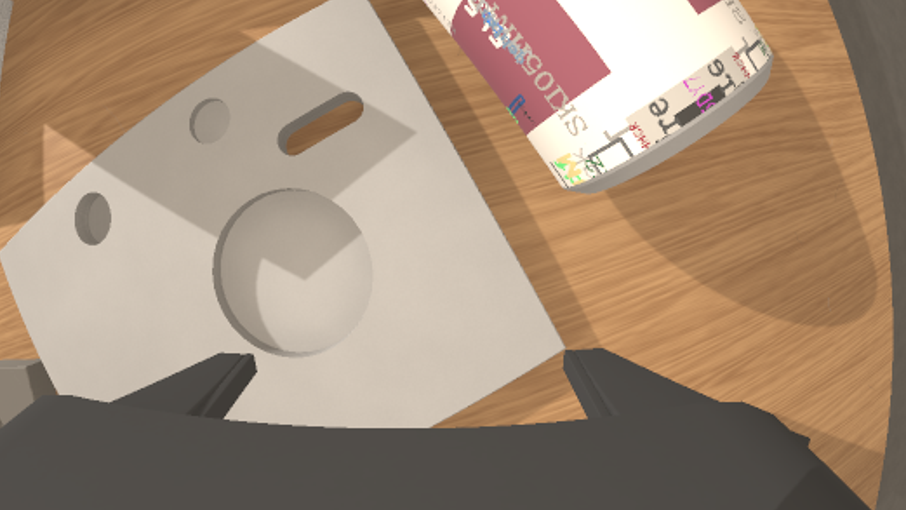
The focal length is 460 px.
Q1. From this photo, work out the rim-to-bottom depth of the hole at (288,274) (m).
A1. 0.007m.

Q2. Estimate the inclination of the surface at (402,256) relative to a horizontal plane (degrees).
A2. 0°.

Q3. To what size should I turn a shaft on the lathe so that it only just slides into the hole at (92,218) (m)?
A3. 0.019m.

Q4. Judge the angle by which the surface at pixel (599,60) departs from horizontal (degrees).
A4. 41°.

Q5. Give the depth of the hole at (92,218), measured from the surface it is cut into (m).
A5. 0.009m.

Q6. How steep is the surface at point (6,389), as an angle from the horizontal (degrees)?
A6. 0°.

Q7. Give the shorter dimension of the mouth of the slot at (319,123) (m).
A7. 0.011m.

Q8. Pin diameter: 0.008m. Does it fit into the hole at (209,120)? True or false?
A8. True.

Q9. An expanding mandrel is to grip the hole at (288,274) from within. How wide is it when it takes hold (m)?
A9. 0.053m.

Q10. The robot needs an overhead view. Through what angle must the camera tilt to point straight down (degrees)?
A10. 6°.

